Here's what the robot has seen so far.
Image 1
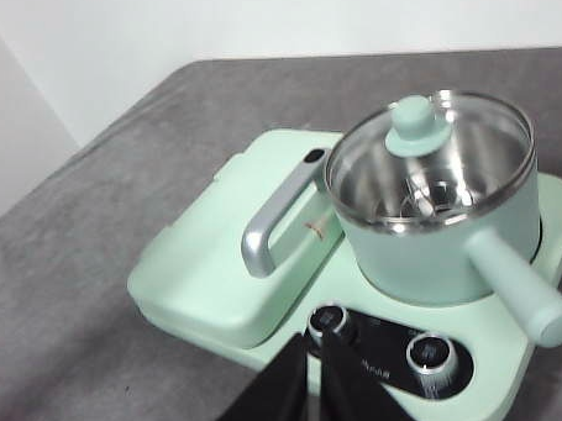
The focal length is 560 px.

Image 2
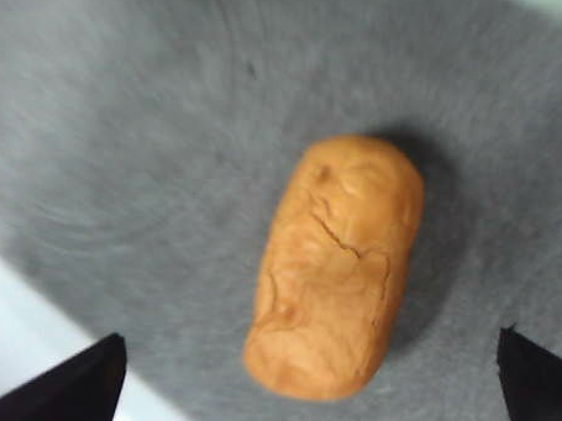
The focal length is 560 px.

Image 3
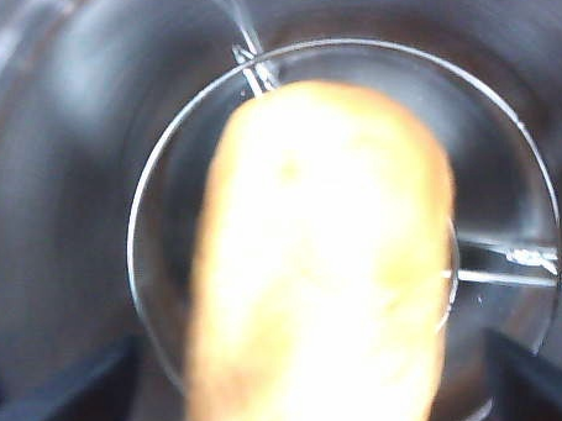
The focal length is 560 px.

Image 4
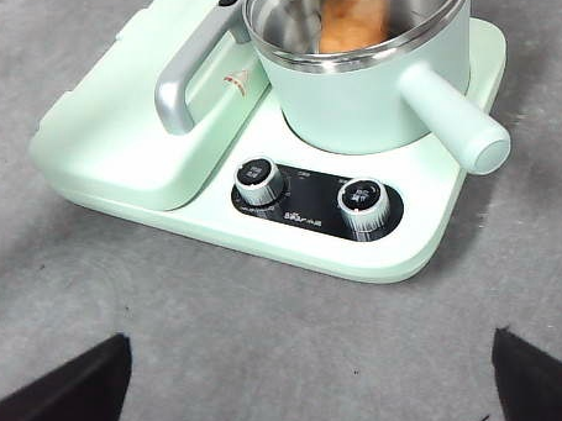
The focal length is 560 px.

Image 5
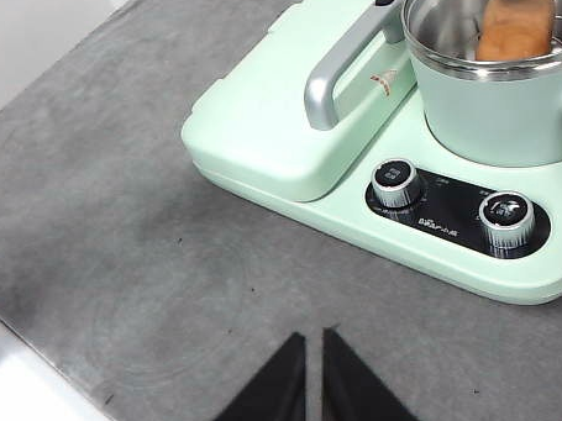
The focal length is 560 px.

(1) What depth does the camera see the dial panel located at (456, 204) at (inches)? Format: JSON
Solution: {"answer_in": 15.2}
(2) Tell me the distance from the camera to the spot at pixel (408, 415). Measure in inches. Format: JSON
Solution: {"answer_in": 3.3}
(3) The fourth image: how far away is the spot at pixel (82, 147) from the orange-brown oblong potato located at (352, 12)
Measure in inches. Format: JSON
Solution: {"answer_in": 9.5}
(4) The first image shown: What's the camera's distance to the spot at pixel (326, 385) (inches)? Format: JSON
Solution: {"answer_in": 4.0}
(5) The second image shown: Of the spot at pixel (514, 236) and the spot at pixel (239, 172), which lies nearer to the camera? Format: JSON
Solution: {"answer": "spot at pixel (514, 236)"}
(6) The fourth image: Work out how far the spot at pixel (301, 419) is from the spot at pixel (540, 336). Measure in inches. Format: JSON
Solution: {"answer_in": 6.4}
